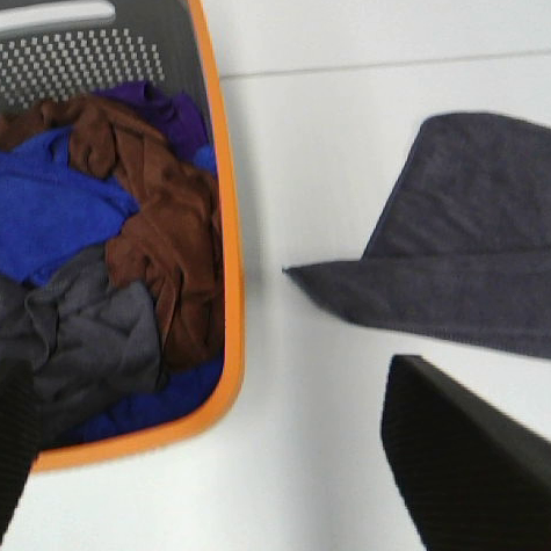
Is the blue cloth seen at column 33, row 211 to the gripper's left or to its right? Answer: left
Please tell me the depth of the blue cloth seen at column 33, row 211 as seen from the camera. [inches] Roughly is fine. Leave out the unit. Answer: 20
